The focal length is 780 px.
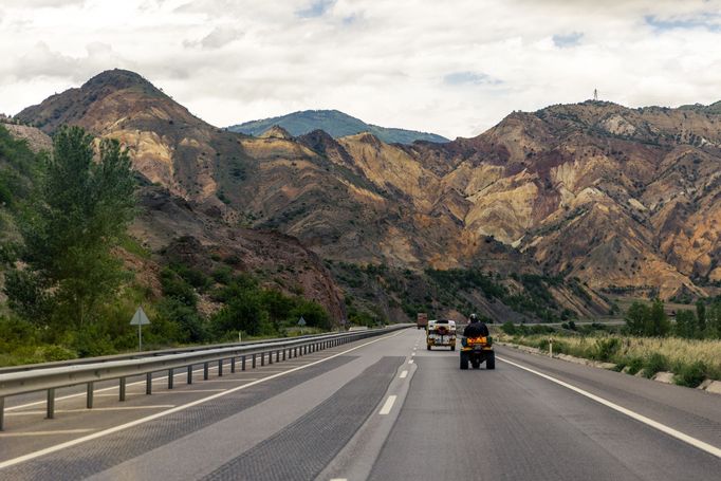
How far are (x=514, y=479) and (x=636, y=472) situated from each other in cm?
130

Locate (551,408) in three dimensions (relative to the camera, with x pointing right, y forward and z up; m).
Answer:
(3.09, 12.63, -2.72)

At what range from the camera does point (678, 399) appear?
555 inches

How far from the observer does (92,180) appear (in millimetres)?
40375

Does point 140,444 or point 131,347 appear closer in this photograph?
point 140,444

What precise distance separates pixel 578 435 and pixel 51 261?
33.2 m

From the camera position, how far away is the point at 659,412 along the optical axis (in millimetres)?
11961

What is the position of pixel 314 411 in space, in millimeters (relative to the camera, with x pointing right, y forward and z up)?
(-724, 12289, -2695)

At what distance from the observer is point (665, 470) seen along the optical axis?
24.3 ft

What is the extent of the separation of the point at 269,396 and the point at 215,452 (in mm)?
6332

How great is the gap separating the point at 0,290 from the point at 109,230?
22.3 feet

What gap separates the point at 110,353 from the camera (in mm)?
28828

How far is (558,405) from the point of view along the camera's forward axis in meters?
13.1

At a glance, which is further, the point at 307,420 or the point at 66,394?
the point at 66,394

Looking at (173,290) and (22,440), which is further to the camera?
(173,290)

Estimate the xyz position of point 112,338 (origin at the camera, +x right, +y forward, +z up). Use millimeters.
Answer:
(-11438, 36031, -4536)

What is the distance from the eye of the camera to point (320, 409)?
1257 cm

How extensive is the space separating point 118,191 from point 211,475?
3587 cm

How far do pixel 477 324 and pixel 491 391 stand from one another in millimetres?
7350

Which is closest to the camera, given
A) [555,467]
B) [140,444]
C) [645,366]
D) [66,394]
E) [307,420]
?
[555,467]

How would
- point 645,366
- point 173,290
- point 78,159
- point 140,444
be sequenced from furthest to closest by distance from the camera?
1. point 173,290
2. point 78,159
3. point 645,366
4. point 140,444

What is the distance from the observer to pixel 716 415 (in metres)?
11.6

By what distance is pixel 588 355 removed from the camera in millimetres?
28078
